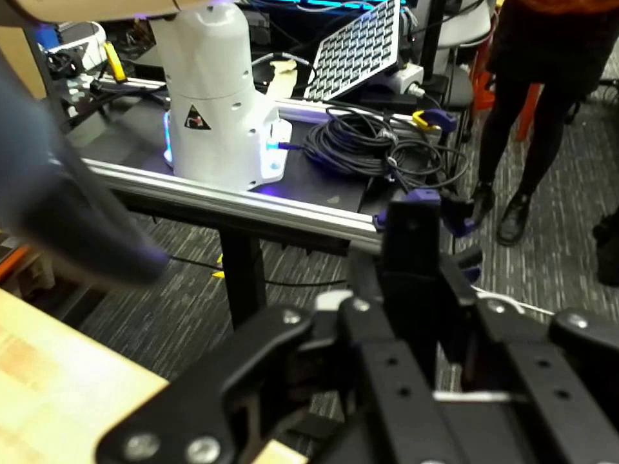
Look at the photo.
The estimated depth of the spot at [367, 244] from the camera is 595 millimeters.
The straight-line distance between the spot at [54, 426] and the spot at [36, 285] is 1451 millimeters.
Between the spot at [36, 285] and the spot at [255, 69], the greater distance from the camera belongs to the spot at [36, 285].
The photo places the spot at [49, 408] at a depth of 333 millimeters.
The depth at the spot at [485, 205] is 2135 millimeters.
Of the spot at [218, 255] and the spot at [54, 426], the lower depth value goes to the spot at [54, 426].
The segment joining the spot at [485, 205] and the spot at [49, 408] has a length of 2067 millimeters.
